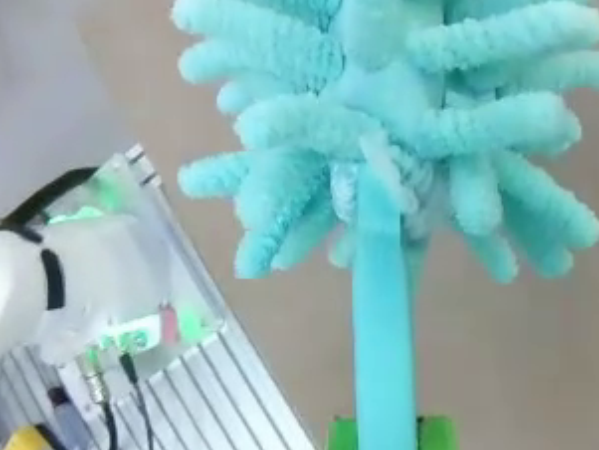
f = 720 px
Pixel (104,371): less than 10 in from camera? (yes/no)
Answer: No
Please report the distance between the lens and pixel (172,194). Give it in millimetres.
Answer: 646 mm
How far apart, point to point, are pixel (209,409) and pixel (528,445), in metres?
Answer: 0.386 m
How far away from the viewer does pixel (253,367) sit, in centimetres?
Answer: 77.1 cm
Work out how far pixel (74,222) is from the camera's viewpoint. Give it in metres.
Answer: 0.756 m
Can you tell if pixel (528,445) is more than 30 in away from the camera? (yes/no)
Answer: No
